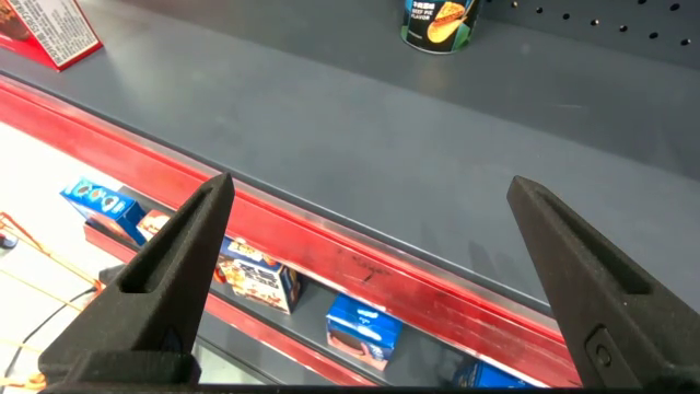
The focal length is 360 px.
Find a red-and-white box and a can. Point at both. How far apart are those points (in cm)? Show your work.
Red-and-white box: pixel (47, 33), depth: about 29.8 cm
Can: pixel (439, 20), depth: about 32.6 cm
Offset in the image plane: about 33.6 cm
Depth offset = 32.6 - 29.8 = 2.8 cm
Straight-line distance = sqrt(offset in the image plane^2 + depth offset^2) = sqrt(33.6^2 + 2.8^2) = 33.7 cm
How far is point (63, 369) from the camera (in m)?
0.06
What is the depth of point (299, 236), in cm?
26.0
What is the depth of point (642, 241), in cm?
24.4
